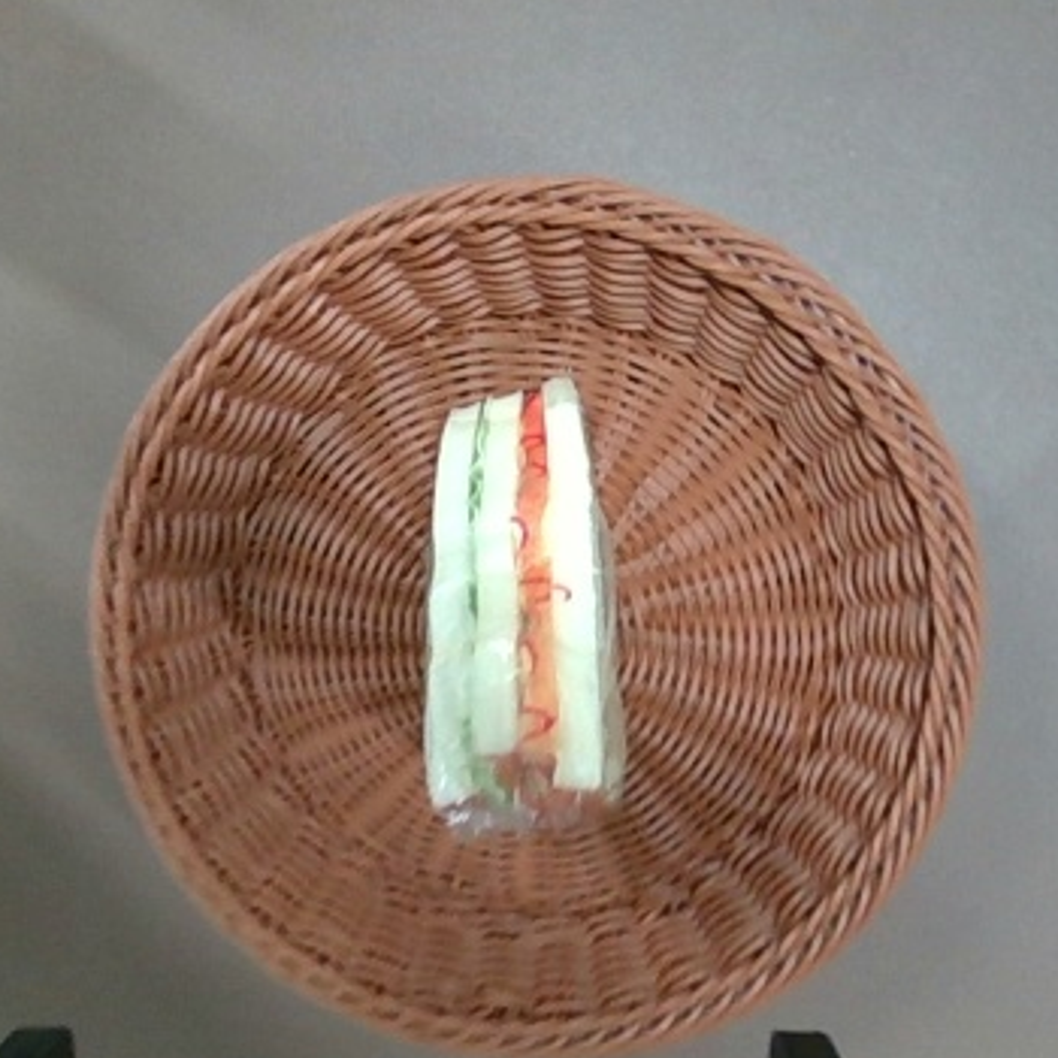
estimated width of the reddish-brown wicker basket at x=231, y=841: 29.0 centimetres
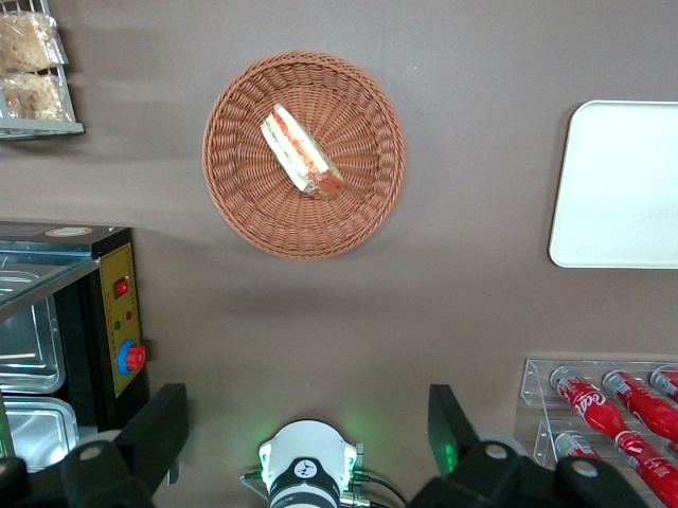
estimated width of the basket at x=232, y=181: 29.1 centimetres
